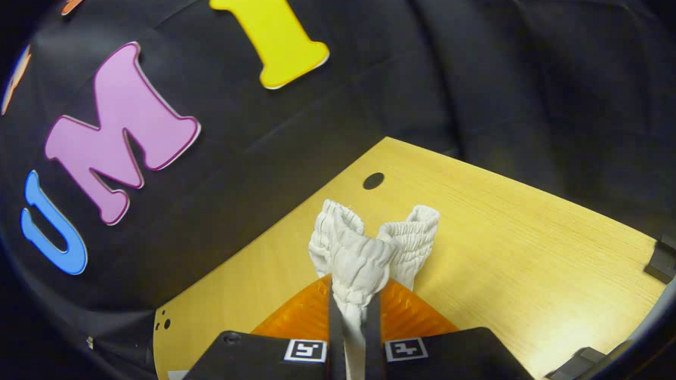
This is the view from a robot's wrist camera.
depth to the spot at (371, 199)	48.0 centimeters.
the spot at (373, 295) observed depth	11.5 centimeters.
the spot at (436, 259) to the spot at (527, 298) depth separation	11.8 centimeters.
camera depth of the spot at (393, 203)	43.2 centimeters.
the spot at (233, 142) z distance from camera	46.6 centimeters.
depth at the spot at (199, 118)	40.2 centimeters.
